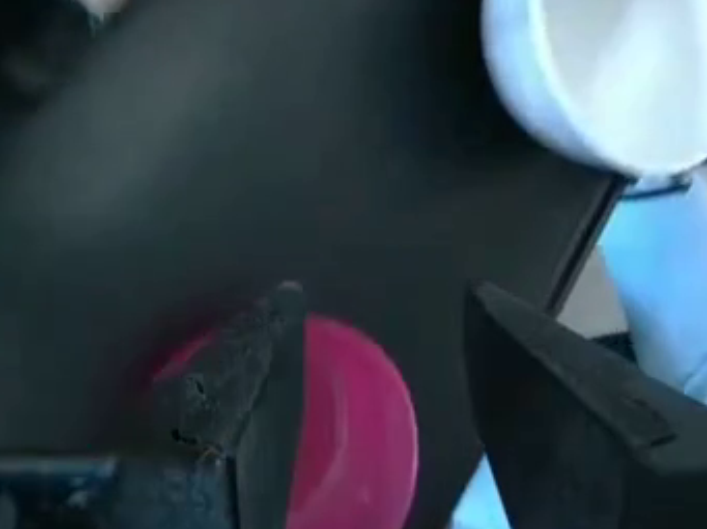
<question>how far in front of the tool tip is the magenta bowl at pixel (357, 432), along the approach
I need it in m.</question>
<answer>~0.144 metres</answer>
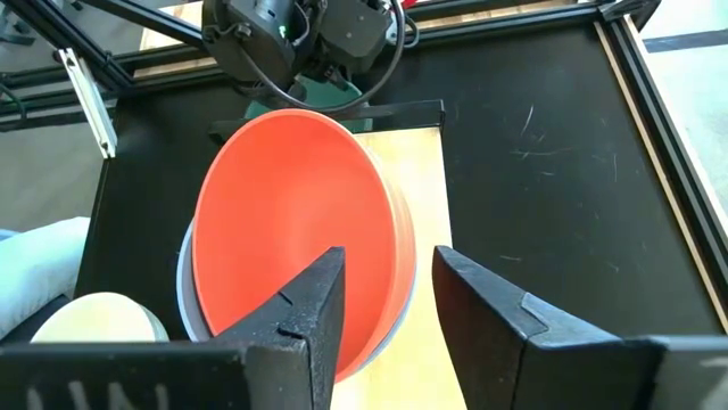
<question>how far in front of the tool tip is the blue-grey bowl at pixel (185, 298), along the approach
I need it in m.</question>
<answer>~0.094 metres</answer>
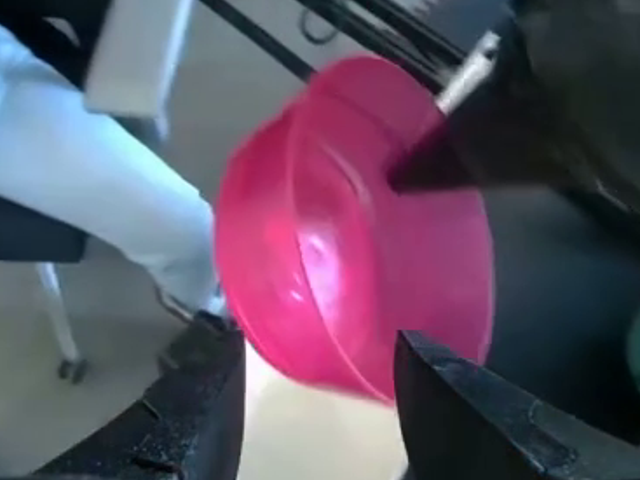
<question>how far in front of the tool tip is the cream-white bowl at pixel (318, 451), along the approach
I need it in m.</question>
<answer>~0.260 metres</answer>
